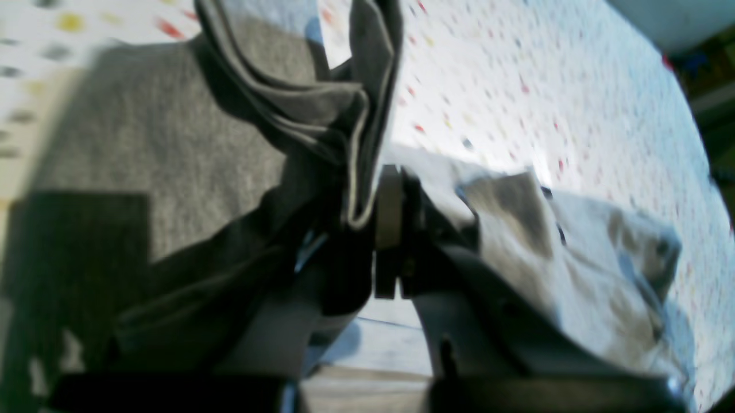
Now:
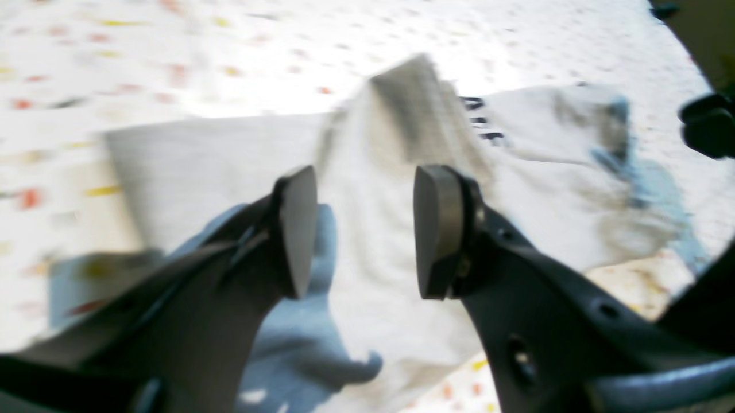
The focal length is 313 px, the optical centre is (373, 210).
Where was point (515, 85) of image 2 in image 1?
[580, 191]
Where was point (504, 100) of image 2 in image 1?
[569, 201]
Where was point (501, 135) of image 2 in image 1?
[562, 232]
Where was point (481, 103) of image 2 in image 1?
[548, 193]
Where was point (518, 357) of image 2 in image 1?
on the gripper
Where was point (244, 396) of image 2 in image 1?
hidden
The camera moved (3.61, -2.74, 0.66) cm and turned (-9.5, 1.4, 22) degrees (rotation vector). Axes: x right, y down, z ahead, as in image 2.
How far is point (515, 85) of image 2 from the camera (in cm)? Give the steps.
In image 1: (580, 191)
Lens distortion: small
With the camera's turn undone = (580, 191) rotated by (9.5, -1.4, -22) degrees = (546, 62)
Parallax in x = 546 - 515 = 31 px
Pixels from centre = 546 - 373 = 173 px
Depth = (focal length * move right - pixels from centre * move ahead) / parallax = (313 * 3.61 - 173 * 0.66) / 31 = (1129.93 - 114.18) / 31 = 1015.75 / 31 = 32.8 cm
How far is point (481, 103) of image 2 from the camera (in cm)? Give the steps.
In image 1: (548, 193)
Lens distortion: small
With the camera's turn undone = (548, 193) rotated by (9.5, -1.4, -22) degrees = (516, 76)
Parallax in x = 516 - 481 = 35 px
Pixels from centre = 516 - 373 = 143 px
Depth = (focal length * move right - pixels from centre * move ahead) / parallax = (313 * 3.61 - 143 * 0.66) / 35 = (1129.93 - 94.38) / 35 = 1035.55 / 35 = 29.6 cm
